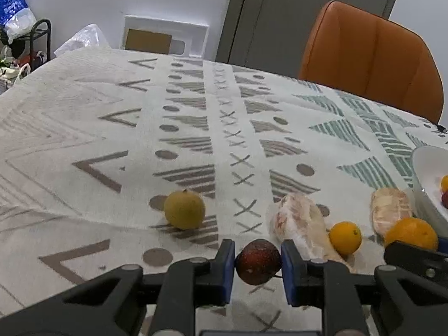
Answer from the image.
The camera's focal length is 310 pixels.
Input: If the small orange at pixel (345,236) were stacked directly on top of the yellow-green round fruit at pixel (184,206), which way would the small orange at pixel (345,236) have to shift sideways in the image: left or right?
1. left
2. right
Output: 1. left
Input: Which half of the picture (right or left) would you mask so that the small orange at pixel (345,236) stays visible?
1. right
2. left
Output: 2. left
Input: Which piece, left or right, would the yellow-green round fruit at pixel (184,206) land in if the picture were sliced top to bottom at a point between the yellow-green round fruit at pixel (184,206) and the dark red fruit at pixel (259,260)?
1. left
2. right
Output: 1. left
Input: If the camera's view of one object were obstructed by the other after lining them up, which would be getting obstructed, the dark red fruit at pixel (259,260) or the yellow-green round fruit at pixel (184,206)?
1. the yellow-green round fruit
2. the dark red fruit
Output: 1. the yellow-green round fruit
